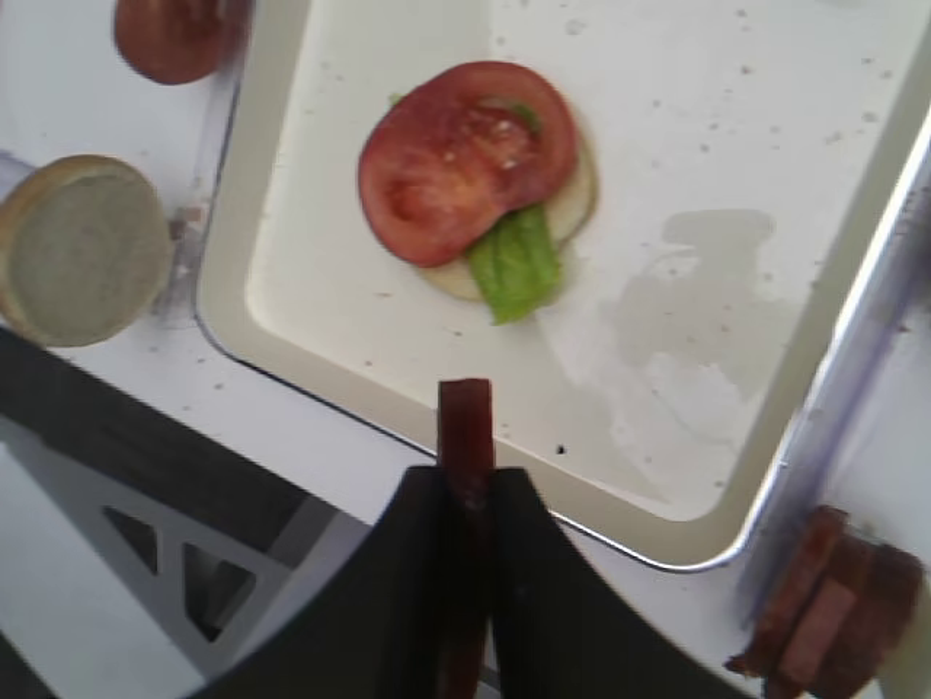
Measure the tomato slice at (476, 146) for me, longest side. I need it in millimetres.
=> The overall length of the tomato slice at (476, 146) works out to 88 mm.
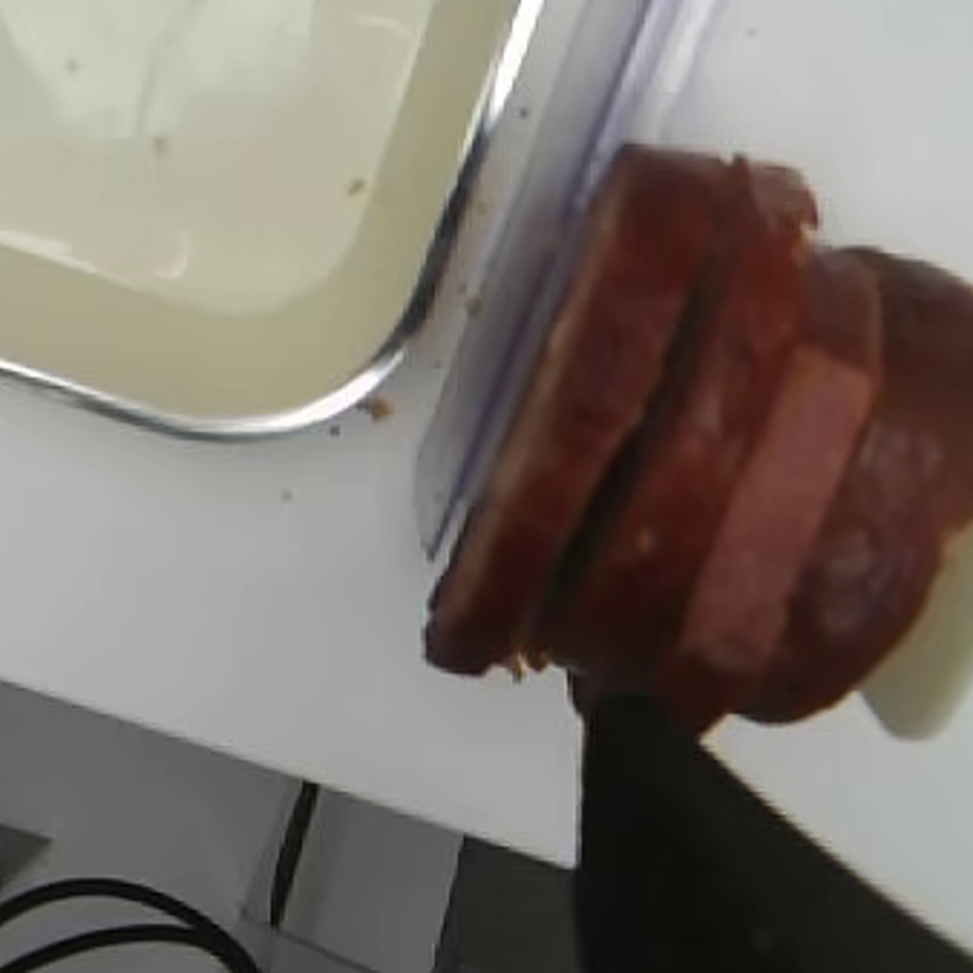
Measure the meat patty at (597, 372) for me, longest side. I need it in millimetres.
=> The overall length of the meat patty at (597, 372) works out to 59 mm.
